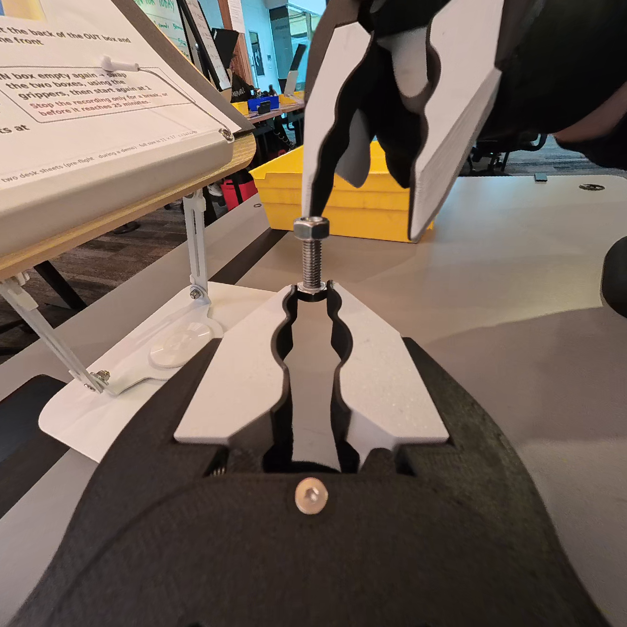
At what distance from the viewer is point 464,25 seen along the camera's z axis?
10.2cm

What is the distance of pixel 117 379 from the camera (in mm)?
254

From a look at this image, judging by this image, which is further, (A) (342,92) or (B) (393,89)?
(B) (393,89)

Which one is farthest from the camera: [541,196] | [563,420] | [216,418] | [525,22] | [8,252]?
[541,196]

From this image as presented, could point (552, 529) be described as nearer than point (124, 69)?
Yes

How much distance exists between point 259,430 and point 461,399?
55 mm

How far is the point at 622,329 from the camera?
0.797ft

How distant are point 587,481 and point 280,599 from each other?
22.3cm

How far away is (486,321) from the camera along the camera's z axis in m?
0.269

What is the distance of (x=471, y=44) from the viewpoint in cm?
10.0

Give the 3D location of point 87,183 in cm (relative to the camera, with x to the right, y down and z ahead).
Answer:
(-11.4, -6.5, 13.2)

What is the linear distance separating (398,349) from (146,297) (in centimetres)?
39.0

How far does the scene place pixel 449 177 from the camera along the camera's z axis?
10.3 centimetres

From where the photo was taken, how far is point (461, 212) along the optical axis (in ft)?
1.526

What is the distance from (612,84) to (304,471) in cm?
31.7

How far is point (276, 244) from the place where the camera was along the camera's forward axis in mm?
452

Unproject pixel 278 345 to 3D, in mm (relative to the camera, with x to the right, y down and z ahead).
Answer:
(-13, 12, 96)

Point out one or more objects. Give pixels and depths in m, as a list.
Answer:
- steel bolt [309,264]: 0.128 m
- tilted document stand [102,136]: 0.166 m
- grey table [492,305]: 0.286 m
- hex nut [311,228]: 0.117 m
- yellow bin [366,203]: 0.385 m
